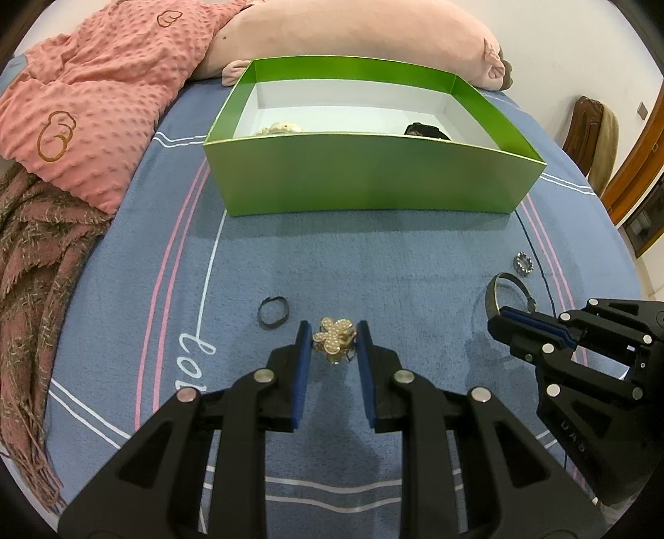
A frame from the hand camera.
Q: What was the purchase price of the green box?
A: The photo cannot show that.
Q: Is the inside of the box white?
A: Yes, the interior of the box is white.
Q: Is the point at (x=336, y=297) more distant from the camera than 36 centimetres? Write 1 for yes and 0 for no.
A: 0
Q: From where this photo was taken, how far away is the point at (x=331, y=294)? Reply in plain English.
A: Somewhere near 16.4 centimetres.
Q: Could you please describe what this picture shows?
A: A black gripper is positioned around a gold-coloured, flower-like ornament on a blue bed cover, with ring-shaped items nearby, an open green box beyond them, and pink bedding in the background.
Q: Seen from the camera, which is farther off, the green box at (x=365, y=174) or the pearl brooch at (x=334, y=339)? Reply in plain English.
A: The green box sits farther back.
